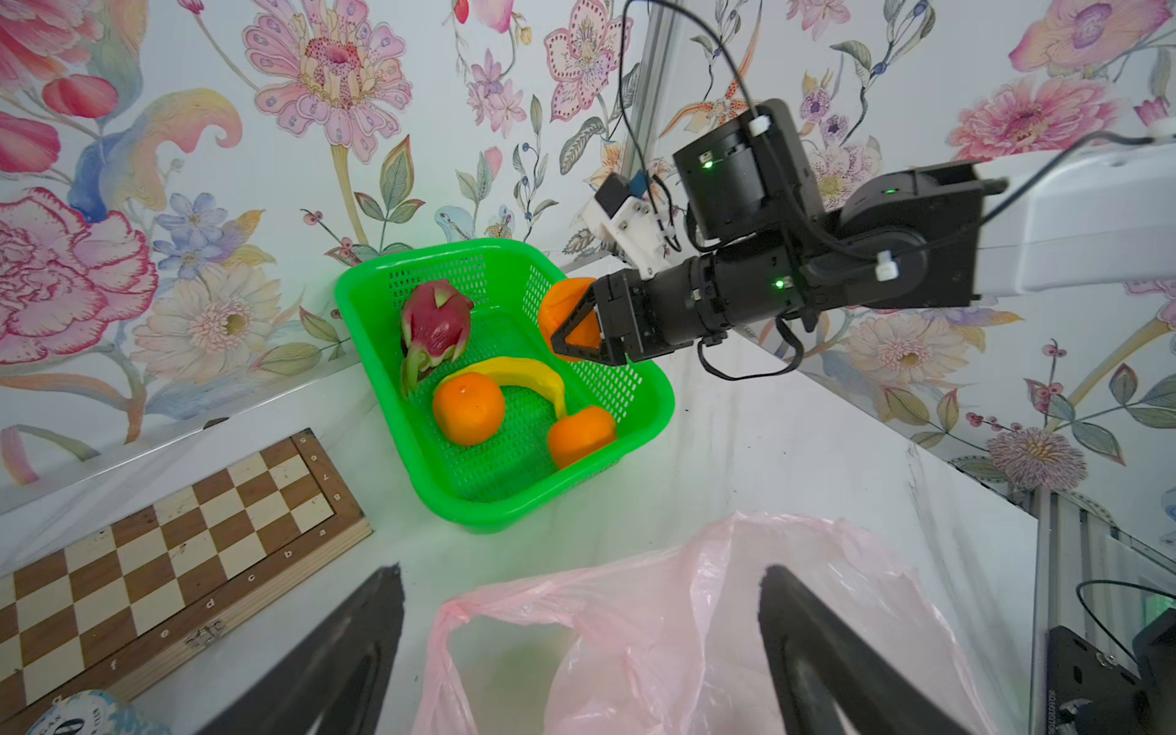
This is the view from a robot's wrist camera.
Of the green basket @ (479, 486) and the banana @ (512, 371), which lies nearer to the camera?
green basket
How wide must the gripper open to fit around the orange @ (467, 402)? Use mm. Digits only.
72
